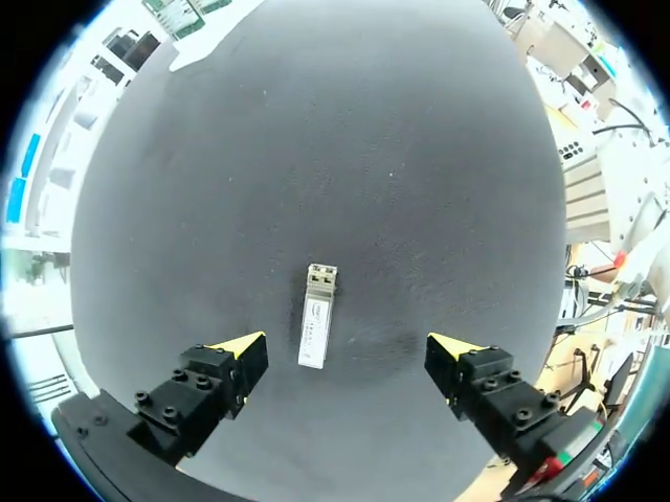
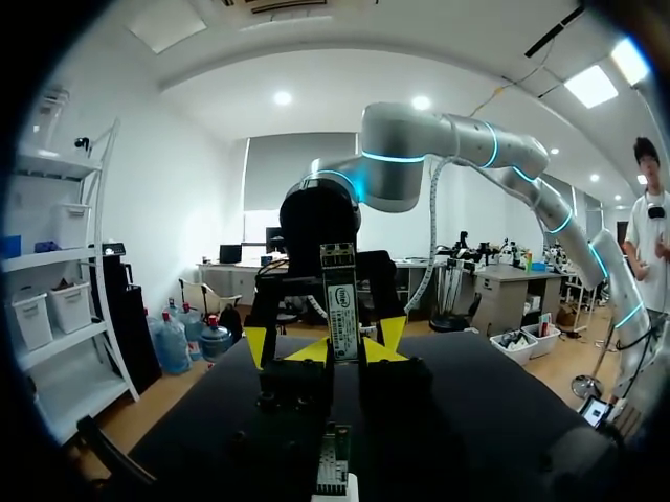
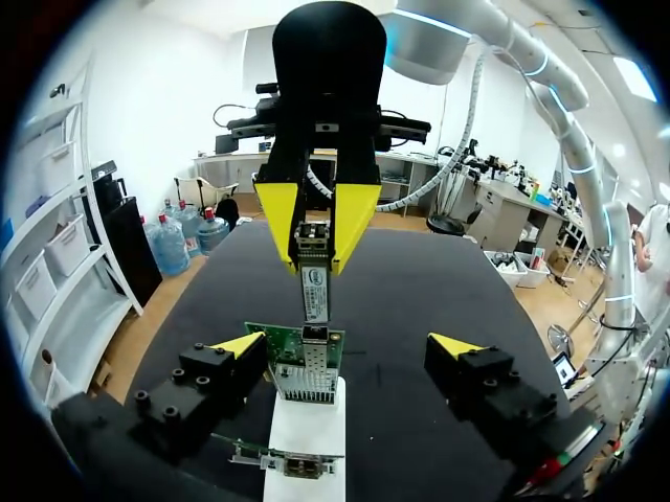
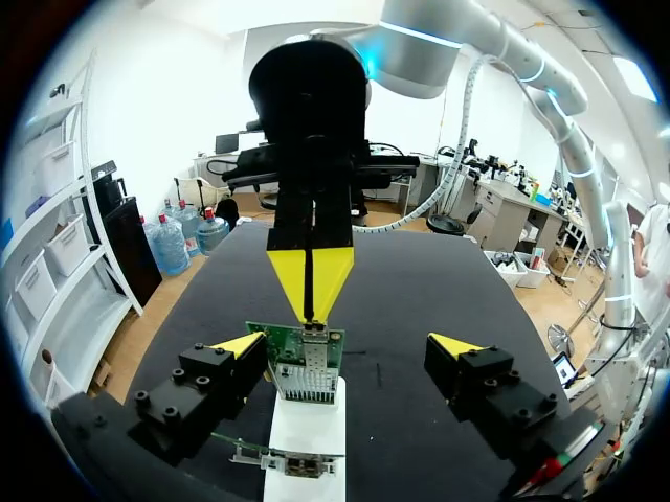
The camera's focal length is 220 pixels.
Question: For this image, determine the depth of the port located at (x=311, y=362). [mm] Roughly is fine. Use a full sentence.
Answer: In camera coordinates, the port located at (x=311, y=362) has a depth of 149 mm.

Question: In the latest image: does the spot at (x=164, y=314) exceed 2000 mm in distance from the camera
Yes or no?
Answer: no

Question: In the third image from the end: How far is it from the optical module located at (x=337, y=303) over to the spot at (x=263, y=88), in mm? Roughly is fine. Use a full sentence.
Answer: As the crow flies, the optical module located at (x=337, y=303) to the spot at (x=263, y=88) is 2389 mm.

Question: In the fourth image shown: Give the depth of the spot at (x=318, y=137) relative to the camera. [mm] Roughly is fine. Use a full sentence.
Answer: From where the picture was taken, the spot at (x=318, y=137) is about 129 mm away.

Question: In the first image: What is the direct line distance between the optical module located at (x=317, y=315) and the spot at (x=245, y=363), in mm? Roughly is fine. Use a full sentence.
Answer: A straight line from the optical module located at (x=317, y=315) to the spot at (x=245, y=363) would be 43 mm long.

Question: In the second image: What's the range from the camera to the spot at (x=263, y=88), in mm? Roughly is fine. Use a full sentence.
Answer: The distance from the camera to the spot at (x=263, y=88) is 1596 mm.

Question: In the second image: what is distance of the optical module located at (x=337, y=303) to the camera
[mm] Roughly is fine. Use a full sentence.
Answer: The estimated depth of the optical module located at (x=337, y=303) from the camera is 98 mm.

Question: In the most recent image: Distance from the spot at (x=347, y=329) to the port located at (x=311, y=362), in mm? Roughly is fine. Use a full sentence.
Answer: Measured point to point, the port located at (x=311, y=362) and the spot at (x=347, y=329) are 168 mm apart.

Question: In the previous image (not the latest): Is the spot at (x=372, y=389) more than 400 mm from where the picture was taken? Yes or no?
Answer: no

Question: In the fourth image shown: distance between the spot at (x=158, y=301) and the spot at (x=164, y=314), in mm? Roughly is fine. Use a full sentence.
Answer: The Euclidean distance from the spot at (x=158, y=301) to the spot at (x=164, y=314) measures 163 mm.

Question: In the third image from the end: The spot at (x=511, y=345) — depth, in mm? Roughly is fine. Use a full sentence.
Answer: The spot at (x=511, y=345) sits 1317 mm from the camera.

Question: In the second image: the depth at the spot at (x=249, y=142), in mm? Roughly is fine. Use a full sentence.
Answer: By my estimate, the spot at (x=249, y=142) is 2845 mm from the camera.

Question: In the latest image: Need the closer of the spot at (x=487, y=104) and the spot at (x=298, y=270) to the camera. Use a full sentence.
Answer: Checking the spot at (x=487, y=104) against the spot at (x=298, y=270), the one with less depth is the spot at (x=298, y=270).

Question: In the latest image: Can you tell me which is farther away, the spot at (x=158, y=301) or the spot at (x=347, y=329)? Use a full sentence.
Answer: As for the spot at (x=158, y=301) and the spot at (x=347, y=329), the farther away is the spot at (x=158, y=301).

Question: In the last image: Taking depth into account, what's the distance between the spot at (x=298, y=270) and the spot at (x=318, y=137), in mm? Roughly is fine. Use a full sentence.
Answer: The spot at (x=298, y=270) and the spot at (x=318, y=137) sit about 88 mm from each other.

